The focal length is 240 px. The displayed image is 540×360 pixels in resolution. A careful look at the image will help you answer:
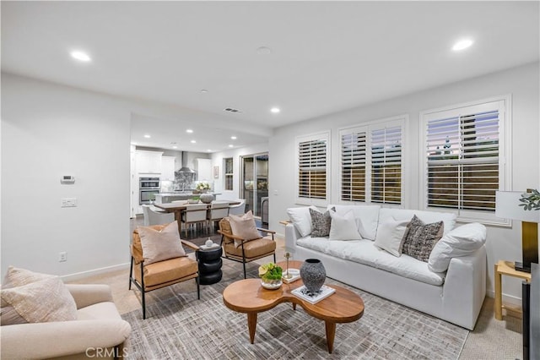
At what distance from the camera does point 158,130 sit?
20.2 feet

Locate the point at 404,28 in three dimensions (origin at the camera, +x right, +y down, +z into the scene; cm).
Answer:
(118, -133, 213)

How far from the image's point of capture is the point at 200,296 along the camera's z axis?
2.95 m

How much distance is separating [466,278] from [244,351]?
2.13 m

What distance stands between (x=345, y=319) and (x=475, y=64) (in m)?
3.13

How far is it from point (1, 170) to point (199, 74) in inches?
107

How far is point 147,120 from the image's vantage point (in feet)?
16.3

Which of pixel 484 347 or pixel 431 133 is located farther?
pixel 431 133

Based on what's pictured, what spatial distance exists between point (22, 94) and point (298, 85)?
358cm

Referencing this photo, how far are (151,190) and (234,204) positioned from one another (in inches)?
171

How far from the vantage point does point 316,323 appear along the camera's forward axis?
2398 millimetres

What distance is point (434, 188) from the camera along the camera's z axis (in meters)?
3.48

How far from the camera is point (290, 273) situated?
2.59 meters

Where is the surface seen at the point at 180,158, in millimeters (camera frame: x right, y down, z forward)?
(-3746, -905, 10219)

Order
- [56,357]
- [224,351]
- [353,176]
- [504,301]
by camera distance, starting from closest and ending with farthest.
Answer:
[56,357]
[224,351]
[504,301]
[353,176]

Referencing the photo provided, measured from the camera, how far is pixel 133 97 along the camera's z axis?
3.91m

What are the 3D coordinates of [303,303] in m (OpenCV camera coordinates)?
(0.28, 1.05, 2.06)

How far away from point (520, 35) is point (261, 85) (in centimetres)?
269

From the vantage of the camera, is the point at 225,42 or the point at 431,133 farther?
the point at 431,133

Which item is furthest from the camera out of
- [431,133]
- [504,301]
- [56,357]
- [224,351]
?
[431,133]

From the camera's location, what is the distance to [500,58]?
8.72ft

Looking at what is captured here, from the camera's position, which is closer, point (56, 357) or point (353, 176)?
point (56, 357)

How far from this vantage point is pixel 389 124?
13.0 feet
